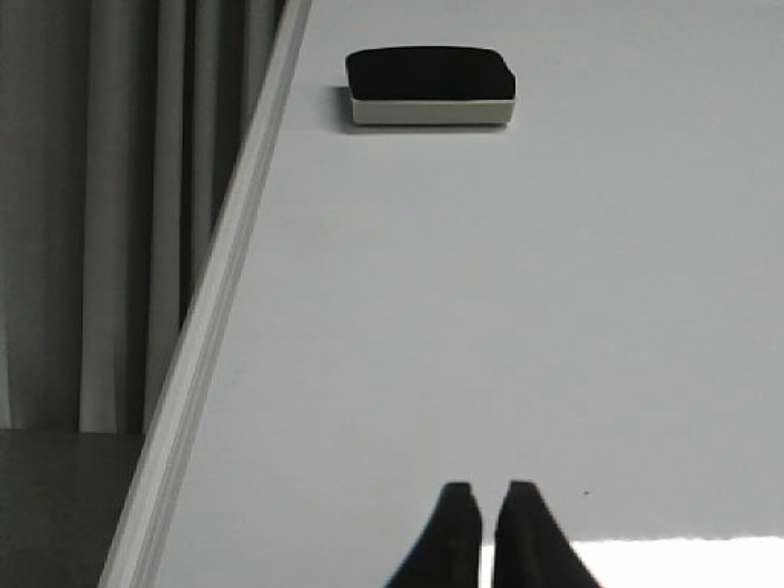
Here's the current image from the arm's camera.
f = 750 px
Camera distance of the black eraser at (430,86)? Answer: 0.481 m
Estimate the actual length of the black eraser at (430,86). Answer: 0.107 m
